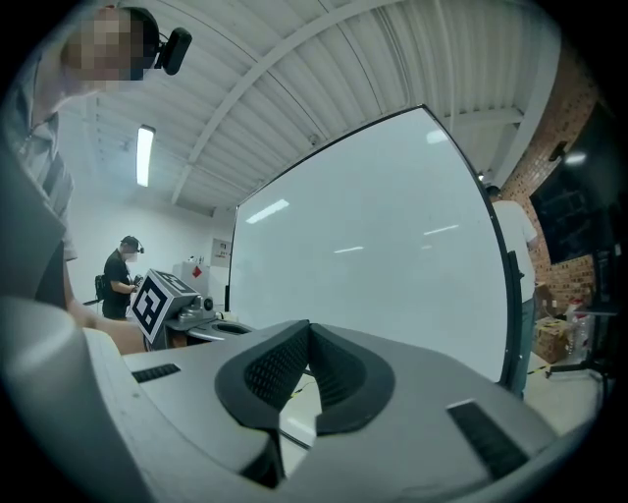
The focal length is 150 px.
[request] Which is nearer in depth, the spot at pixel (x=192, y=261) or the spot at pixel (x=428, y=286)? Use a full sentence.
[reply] When the spot at pixel (x=192, y=261) and the spot at pixel (x=428, y=286) are compared by distance to the camera, the closer is the spot at pixel (x=428, y=286).
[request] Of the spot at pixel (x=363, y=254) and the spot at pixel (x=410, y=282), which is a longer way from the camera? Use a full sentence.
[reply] Of the spot at pixel (x=363, y=254) and the spot at pixel (x=410, y=282), the one with the larger depth is the spot at pixel (x=363, y=254).
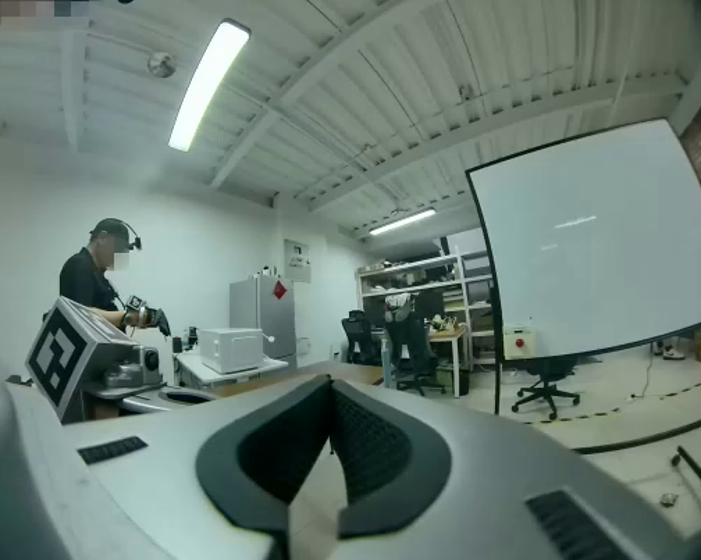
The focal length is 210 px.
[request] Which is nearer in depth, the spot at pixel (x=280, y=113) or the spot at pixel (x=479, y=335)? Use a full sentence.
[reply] When the spot at pixel (x=280, y=113) and the spot at pixel (x=479, y=335) are compared by distance to the camera, the closer is the spot at pixel (x=280, y=113).
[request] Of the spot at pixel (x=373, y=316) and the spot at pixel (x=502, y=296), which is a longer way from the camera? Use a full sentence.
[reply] Of the spot at pixel (x=373, y=316) and the spot at pixel (x=502, y=296), the one with the larger depth is the spot at pixel (x=373, y=316).
